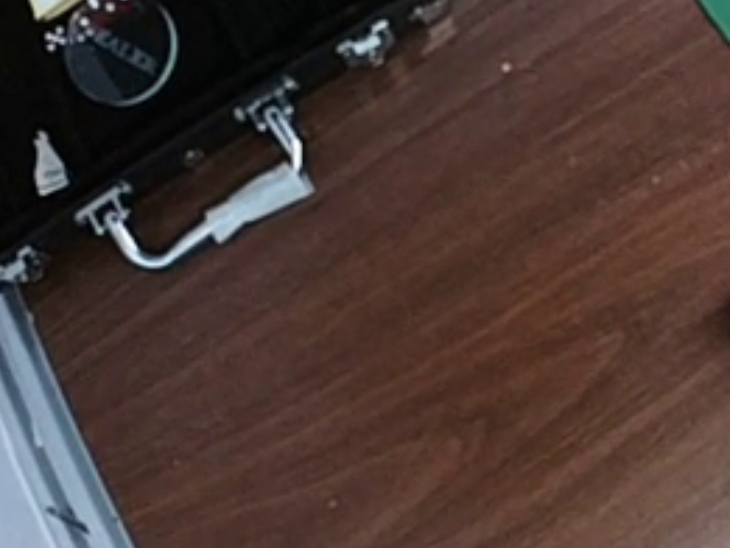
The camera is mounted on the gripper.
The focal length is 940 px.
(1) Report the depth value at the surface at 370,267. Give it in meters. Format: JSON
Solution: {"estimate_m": 0.439}
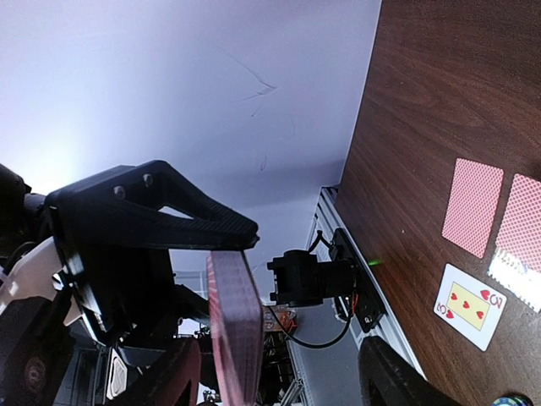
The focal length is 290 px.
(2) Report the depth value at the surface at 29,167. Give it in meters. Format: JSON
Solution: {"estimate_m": 0.469}
